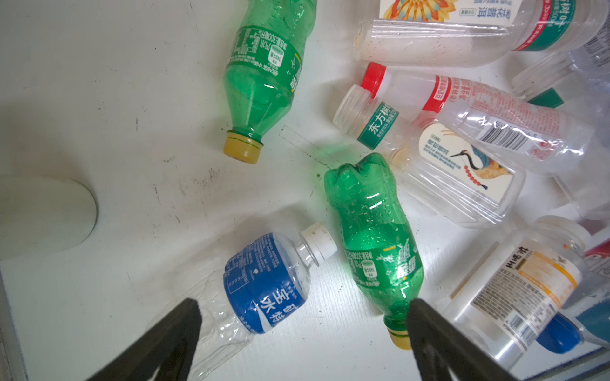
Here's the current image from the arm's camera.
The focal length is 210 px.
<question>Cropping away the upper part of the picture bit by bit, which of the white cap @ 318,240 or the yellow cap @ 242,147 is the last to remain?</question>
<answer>the white cap</answer>
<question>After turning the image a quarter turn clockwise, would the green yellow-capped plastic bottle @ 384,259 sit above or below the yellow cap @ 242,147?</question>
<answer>below</answer>
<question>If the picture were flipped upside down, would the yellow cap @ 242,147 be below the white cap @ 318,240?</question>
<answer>yes</answer>
